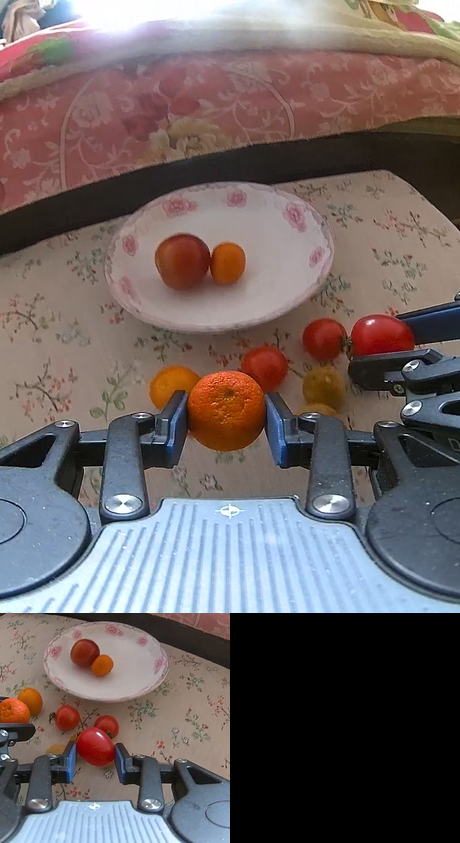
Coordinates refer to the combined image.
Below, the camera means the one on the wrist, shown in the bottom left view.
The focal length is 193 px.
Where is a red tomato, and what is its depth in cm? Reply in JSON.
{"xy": [96, 746], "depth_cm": 13.4}
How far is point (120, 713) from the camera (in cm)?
24.3
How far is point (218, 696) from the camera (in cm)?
25.6
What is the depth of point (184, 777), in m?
0.071
